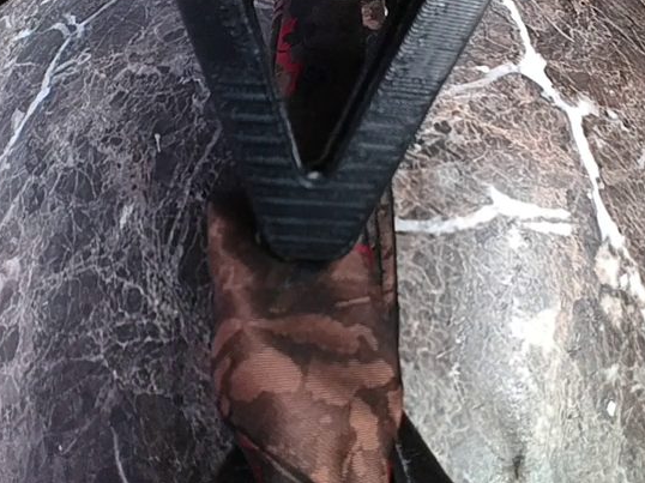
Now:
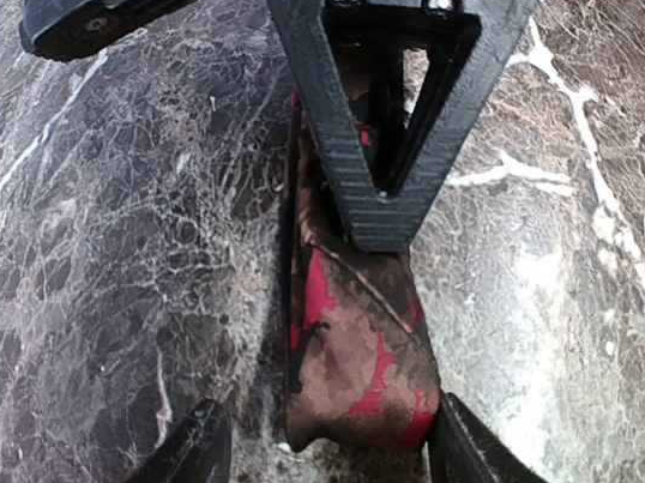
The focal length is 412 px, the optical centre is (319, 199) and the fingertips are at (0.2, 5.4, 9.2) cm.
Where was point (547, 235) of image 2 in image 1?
[543, 286]
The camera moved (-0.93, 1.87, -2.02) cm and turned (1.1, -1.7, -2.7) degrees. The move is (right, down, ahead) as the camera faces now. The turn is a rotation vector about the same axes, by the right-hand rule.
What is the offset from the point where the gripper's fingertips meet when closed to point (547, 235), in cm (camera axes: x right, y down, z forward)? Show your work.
In image 1: (543, 286)
Lens distortion: too large to triangulate
Depth by eye ≈ 12.6 cm
Right of the camera ≈ 7.8 cm
Down from the camera ≈ 1.2 cm
Offset = (right, down, depth) − fingertips = (7.8, 1.2, 12.6) − (0.2, 5.4, 9.2) = (7.6, -4.2, 3.4) cm
If I closed now, would that point be between the fingertips? no
